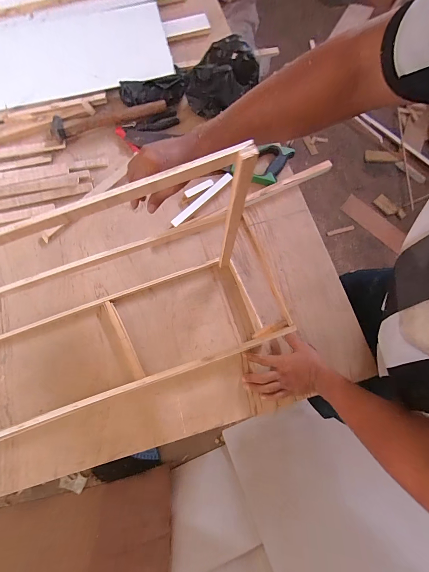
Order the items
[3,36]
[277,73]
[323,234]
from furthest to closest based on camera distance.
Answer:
1. [323,234]
2. [3,36]
3. [277,73]

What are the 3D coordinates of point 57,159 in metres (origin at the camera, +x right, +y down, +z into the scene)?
(-0.421, -0.331, 0.733)

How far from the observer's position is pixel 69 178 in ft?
2.314

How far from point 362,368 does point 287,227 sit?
1.217 ft

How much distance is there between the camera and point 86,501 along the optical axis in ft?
3.588

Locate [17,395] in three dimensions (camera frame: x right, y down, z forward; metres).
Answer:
(-0.435, 0.245, 0.560)

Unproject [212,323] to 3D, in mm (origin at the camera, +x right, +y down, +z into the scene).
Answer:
(-6, 89, 613)

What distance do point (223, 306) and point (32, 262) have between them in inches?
18.76

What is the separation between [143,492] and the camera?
1084mm

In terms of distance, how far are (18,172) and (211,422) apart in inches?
31.54

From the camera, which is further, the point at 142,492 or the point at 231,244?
the point at 142,492

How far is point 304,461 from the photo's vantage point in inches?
39.26

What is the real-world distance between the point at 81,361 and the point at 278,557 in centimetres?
80.5

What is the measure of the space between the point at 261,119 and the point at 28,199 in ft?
2.003

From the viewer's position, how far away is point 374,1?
1789mm

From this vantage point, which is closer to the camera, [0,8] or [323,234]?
[0,8]

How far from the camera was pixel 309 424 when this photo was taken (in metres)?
1.103

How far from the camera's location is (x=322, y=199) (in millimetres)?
1599

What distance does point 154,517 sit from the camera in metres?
0.992

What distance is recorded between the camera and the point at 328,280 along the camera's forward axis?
663 millimetres

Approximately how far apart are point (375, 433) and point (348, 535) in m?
0.702

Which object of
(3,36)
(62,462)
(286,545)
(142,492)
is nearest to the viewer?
(62,462)

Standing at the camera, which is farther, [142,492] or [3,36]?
[142,492]
